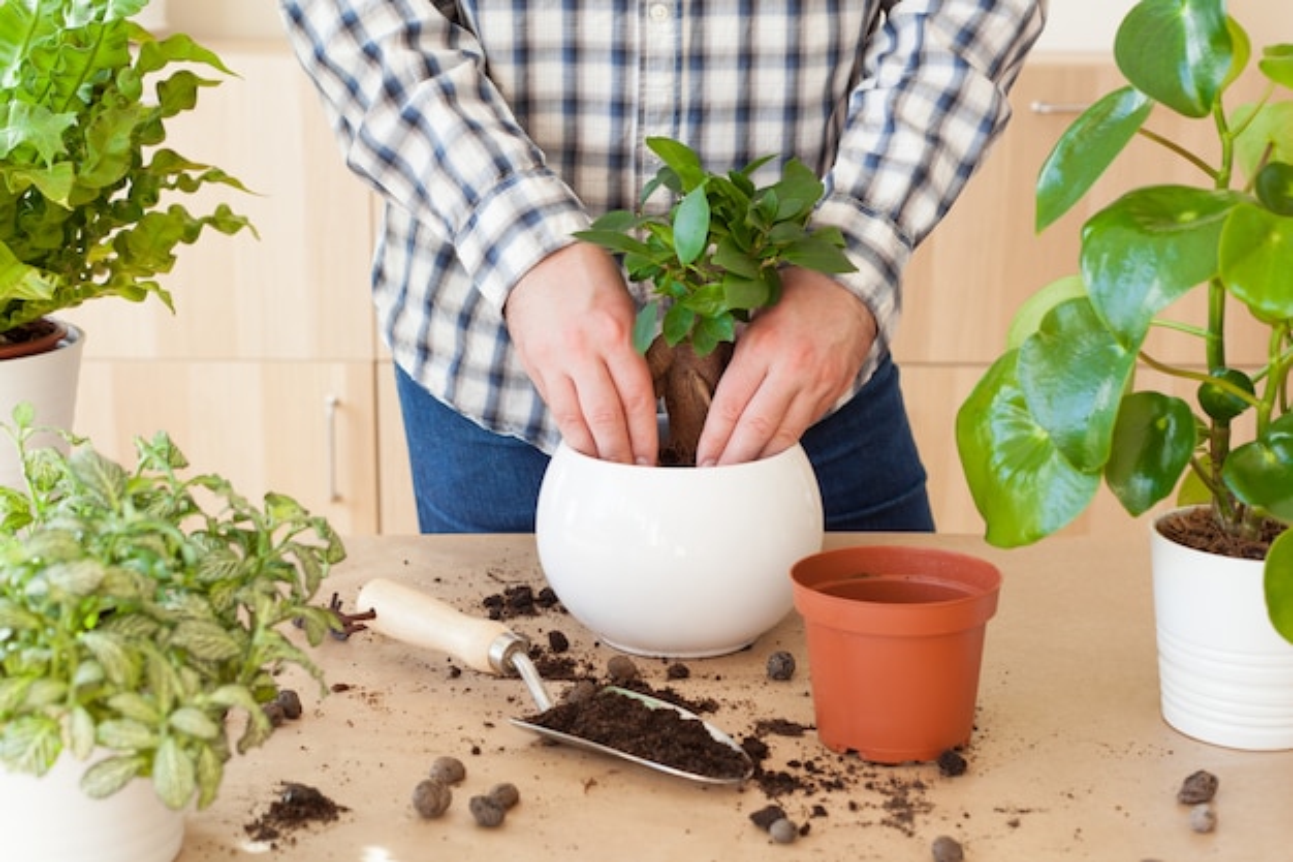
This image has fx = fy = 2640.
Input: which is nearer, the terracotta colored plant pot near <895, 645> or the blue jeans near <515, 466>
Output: the terracotta colored plant pot
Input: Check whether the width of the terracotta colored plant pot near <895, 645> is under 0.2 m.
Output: yes
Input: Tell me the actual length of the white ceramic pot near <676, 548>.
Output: 0.16 m
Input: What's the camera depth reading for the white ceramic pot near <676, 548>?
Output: 1.51 m
